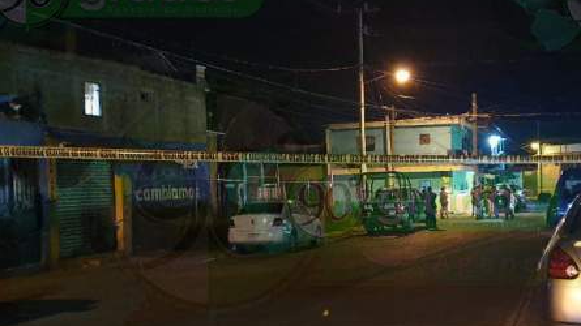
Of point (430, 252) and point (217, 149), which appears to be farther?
point (217, 149)

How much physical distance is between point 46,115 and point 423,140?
2696 cm

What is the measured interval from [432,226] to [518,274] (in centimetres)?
1430

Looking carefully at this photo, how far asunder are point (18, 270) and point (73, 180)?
310 centimetres

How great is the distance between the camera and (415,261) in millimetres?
17428

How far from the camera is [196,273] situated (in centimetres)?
1721

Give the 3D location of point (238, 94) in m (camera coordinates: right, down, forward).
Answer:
(-2.48, -3.28, 40.95)

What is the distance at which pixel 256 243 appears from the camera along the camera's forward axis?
20792 millimetres

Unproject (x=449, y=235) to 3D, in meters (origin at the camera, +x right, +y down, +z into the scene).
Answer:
(4.84, 2.20, 25.12)

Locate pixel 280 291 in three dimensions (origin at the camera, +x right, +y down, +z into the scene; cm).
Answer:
(-16, 206, 1341)

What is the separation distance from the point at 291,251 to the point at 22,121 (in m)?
7.03

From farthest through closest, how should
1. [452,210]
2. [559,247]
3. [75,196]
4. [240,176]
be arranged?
[452,210], [240,176], [75,196], [559,247]

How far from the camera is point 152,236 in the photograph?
922 inches

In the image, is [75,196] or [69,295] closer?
[69,295]

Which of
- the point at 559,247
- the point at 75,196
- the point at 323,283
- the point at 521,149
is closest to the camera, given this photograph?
the point at 559,247

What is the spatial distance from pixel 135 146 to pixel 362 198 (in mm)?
9264

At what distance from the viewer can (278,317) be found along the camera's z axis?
35.1 feet

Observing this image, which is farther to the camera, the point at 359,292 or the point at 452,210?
the point at 452,210

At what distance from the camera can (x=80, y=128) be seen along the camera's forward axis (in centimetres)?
2250

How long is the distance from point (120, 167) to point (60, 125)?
1.90 m

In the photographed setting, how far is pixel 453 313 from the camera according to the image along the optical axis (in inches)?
406

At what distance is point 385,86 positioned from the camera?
136 feet

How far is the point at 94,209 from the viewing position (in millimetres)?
21188
